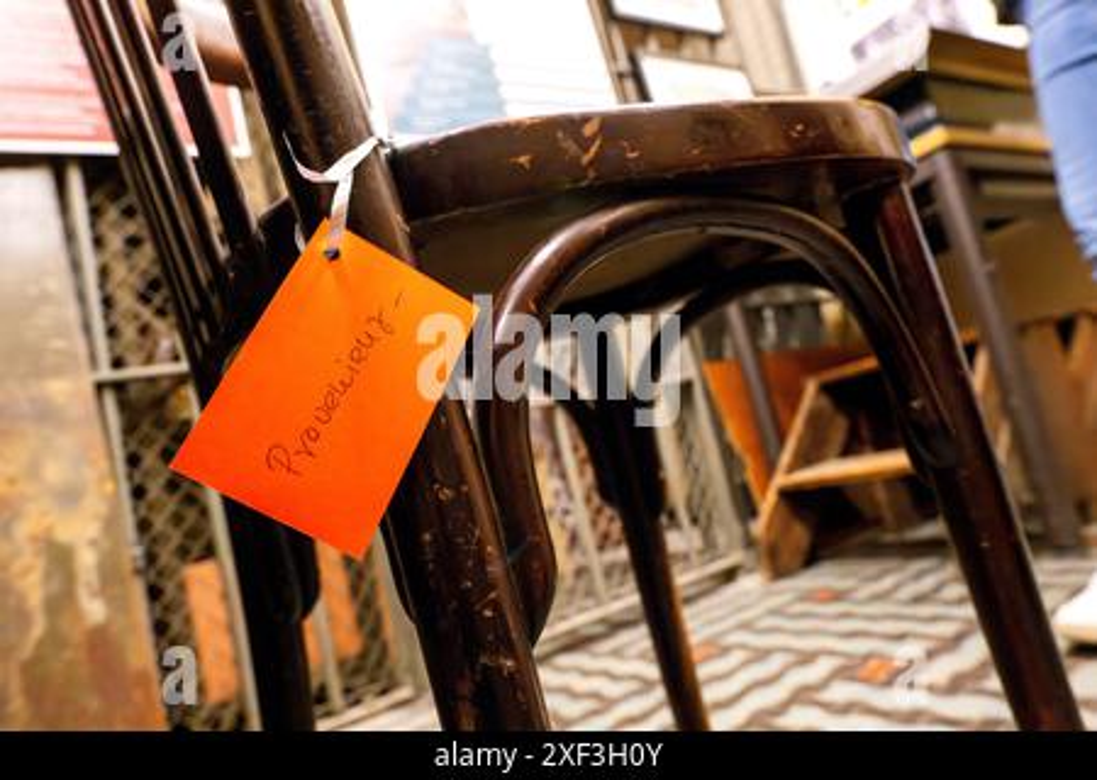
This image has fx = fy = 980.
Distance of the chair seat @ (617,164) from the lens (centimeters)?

58.0

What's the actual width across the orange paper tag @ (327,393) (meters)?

0.106

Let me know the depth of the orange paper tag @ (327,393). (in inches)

20.5

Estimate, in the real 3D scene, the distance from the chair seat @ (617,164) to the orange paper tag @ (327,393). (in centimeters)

21.8

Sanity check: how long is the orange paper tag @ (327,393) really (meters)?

0.151

